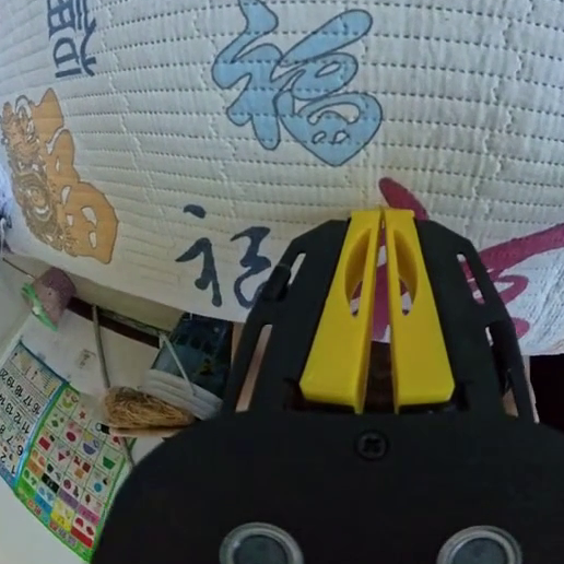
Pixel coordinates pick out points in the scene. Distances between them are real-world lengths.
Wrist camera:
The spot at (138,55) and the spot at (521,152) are 23.4 centimetres apart.
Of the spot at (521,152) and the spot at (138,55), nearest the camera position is the spot at (521,152).
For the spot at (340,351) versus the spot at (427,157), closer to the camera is the spot at (340,351).
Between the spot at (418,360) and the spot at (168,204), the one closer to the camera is the spot at (418,360).
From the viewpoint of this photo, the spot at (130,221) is 26.2 centimetres away.
